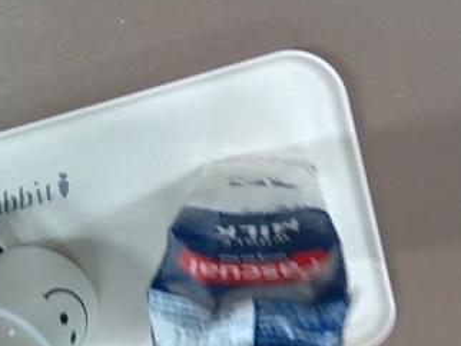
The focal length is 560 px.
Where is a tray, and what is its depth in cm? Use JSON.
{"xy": [86, 183], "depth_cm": 36.5}
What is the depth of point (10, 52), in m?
0.333
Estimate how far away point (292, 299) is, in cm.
18.3
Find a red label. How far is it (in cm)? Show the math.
Location: (299, 269)
Endpoints: (182, 266), (325, 266)
Size in pixels = 325 - 182 = 143 px
Real size ≈ 5.2 cm
Depth = focal length × real size / size in pixels = 560 × 5.2 / 143 = 20.4 cm
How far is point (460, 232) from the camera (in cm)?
39.0
